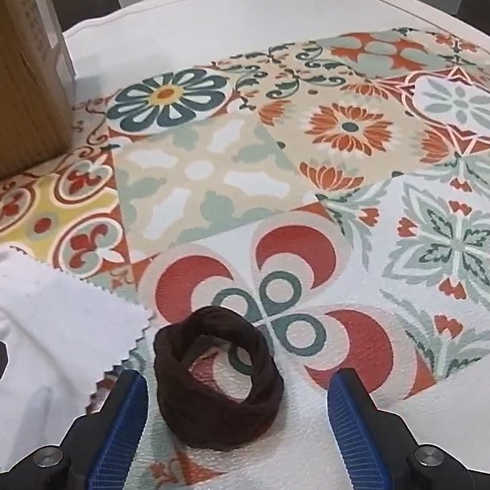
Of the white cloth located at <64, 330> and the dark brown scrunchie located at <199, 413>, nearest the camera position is the dark brown scrunchie.
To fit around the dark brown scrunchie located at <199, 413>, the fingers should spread 0.04 m.
